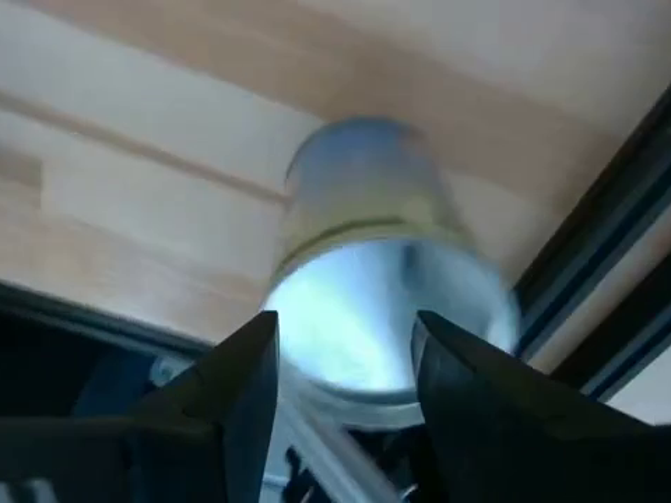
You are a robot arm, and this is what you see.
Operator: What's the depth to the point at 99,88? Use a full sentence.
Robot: In this image, the depth of the point at 99,88 is roughly 17.9 centimeters.
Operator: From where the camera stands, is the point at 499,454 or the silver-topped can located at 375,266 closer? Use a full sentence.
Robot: Comparing how far the point at 499,454 and the silver-topped can located at 375,266 are from the camera, the nearer is the point at 499,454.
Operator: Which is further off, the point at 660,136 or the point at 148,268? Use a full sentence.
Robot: From the camera's viewpoint, the farther of the point at 660,136 and the point at 148,268 is the point at 148,268.
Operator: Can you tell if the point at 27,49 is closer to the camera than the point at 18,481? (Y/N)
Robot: N
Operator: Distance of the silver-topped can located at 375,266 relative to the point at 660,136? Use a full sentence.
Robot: The direct distance between the point at 660,136 and the silver-topped can located at 375,266 works out to 13.7 centimeters.
